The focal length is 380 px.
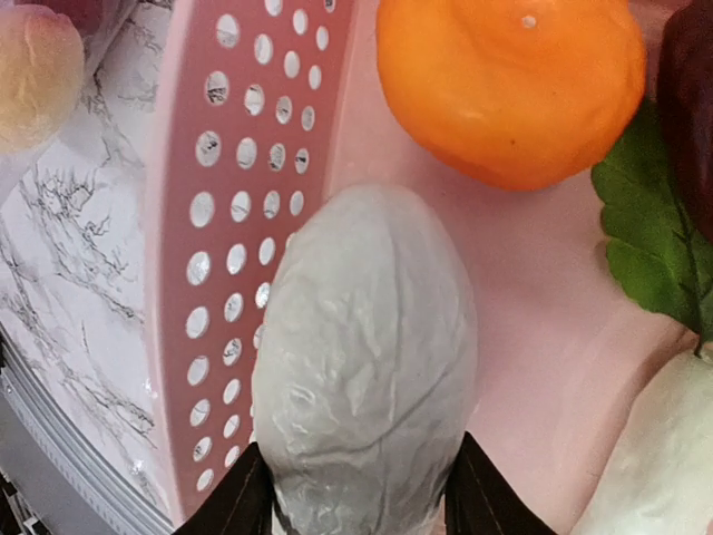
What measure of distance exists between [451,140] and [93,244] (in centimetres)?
22.6

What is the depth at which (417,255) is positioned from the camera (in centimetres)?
7.7

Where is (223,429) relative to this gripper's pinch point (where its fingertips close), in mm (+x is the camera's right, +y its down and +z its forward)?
(-42, 2, 20)

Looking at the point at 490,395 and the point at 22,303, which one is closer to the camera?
the point at 490,395

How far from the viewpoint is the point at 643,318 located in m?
0.114

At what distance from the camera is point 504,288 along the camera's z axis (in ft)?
0.432

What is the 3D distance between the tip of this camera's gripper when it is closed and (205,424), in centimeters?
4.6

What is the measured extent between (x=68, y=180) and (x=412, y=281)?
0.252 metres

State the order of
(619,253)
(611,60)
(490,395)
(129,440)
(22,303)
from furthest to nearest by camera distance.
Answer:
(22,303)
(129,440)
(490,395)
(619,253)
(611,60)

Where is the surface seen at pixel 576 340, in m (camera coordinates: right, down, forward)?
(0.086, 0.028, 0.125)

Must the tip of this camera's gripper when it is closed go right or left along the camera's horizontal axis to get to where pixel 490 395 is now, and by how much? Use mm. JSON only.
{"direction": "right", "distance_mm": 56}

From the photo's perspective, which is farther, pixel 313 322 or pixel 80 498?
pixel 80 498

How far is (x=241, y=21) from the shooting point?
0.263 ft

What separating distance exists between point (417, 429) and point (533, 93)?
7.5 centimetres

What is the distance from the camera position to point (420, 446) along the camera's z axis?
0.240 feet

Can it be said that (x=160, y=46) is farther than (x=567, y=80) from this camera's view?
Yes

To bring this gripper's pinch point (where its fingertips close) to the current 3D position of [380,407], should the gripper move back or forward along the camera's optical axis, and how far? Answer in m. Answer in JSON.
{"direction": "back", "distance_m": 0.022}

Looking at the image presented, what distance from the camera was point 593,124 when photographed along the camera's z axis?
0.224 ft

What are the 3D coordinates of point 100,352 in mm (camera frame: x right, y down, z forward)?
(-173, 62, 227)

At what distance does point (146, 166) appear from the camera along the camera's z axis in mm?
182

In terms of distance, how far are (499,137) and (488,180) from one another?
2.0 centimetres

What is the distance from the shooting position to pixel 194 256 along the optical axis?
0.090m

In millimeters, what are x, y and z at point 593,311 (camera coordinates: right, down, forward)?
(90, 17, 121)

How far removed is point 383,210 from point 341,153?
74 millimetres

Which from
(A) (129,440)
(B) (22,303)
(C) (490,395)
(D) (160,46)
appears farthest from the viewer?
(B) (22,303)

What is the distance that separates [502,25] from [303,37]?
6.3 cm

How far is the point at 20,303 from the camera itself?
0.272 metres
